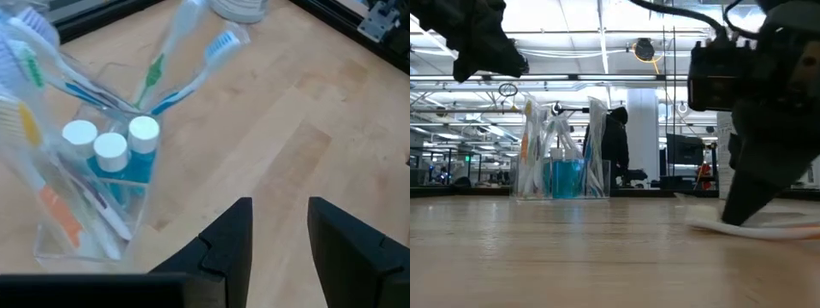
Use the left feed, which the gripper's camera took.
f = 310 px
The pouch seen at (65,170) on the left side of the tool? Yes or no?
Yes
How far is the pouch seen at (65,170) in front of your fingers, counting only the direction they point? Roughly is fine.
0.07 meters
